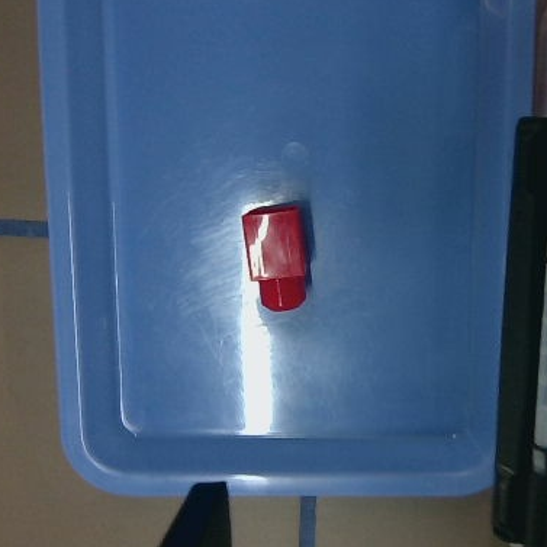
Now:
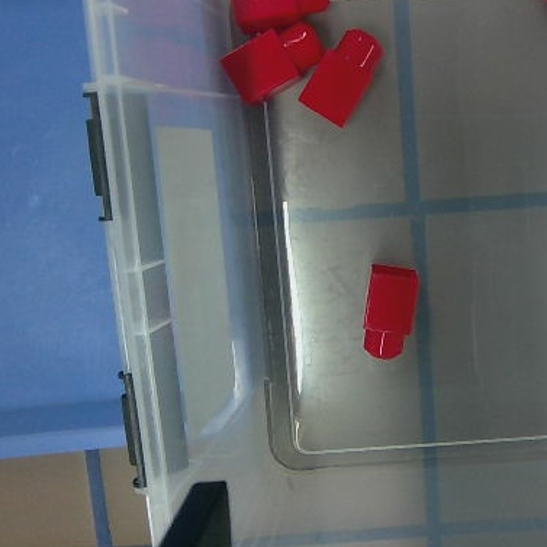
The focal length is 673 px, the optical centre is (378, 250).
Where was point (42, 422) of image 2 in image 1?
[268, 461]
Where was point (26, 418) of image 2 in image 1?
[248, 454]
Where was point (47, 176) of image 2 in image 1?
[314, 185]
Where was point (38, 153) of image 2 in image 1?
[309, 158]
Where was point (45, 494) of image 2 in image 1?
[248, 539]
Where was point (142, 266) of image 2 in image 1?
out of view
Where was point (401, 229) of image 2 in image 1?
out of view
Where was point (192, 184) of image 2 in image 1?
out of view
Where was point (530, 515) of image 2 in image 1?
out of view
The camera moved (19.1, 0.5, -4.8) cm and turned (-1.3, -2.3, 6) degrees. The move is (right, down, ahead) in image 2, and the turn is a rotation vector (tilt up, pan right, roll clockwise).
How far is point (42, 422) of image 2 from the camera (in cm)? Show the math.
Same point in image 1: (268, 461)
Lens distortion: small
Without the rotation = (268, 461) rotated by (1.3, 2.3, -6) degrees = (318, 452)
Disparity in x = 318 - 42 = 276 px
Pixels from centre = 318 - 378 = -60 px
Depth = (focal length * move right - pixels from centre * move ahead) / disparity = (673 * 19.1 - (-60) * (-4.8)) / 276 = (12854.3 - 288) / 276 = 12566.3 / 276 = 45.5 cm
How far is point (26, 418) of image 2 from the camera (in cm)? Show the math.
Same point in image 1: (248, 454)
Lens distortion: small
Without the rotation = (248, 454) rotated by (1.3, 2.3, -6) degrees = (297, 447)
Disparity in x = 297 - 26 = 271 px
Pixels from centre = 297 - 378 = -81 px
Depth = (focal length * move right - pixels from centre * move ahead) / disparity = (673 * 19.1 - (-81) * (-4.8)) / 271 = (12854.3 - 388.8) / 271 = 12465.5 / 271 = 46.0 cm
